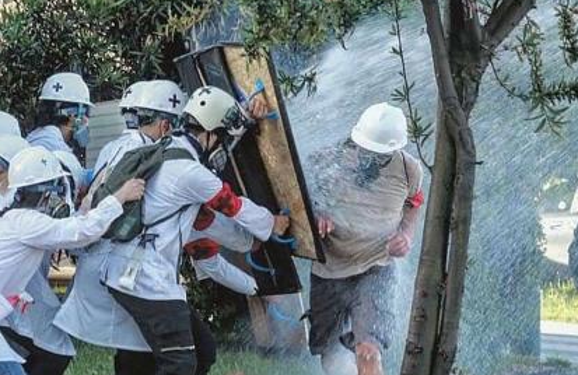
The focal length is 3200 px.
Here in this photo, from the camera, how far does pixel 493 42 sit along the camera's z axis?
1284cm

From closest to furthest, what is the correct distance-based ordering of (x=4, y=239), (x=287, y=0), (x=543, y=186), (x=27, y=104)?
(x=287, y=0) < (x=4, y=239) < (x=27, y=104) < (x=543, y=186)

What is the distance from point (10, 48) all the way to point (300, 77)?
32.7 feet

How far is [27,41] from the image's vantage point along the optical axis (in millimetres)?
23748

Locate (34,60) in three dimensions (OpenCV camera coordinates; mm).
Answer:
(-1909, -950, 23922)

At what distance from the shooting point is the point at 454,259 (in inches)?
495

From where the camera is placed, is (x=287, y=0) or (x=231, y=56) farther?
(x=231, y=56)

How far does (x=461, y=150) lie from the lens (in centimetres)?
1254

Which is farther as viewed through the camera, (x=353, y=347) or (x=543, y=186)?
(x=543, y=186)

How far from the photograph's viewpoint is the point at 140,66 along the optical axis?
24.0 meters

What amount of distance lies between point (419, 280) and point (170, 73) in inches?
480

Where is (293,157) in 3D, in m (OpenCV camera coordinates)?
(0.02, -0.15, 16.40)

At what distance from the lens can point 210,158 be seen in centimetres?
1680

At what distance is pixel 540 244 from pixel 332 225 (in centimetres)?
1209

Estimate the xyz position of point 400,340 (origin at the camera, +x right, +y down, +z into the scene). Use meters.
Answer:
(0.79, 1.08, 22.44)

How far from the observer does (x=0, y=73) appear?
24.0m

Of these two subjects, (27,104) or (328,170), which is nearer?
(328,170)

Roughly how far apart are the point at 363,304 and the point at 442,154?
4.27 metres

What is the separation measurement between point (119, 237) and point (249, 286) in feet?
4.39

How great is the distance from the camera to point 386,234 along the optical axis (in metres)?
17.1

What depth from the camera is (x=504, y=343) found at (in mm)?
27729

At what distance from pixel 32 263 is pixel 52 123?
365cm

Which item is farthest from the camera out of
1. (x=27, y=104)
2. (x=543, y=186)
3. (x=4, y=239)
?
(x=543, y=186)
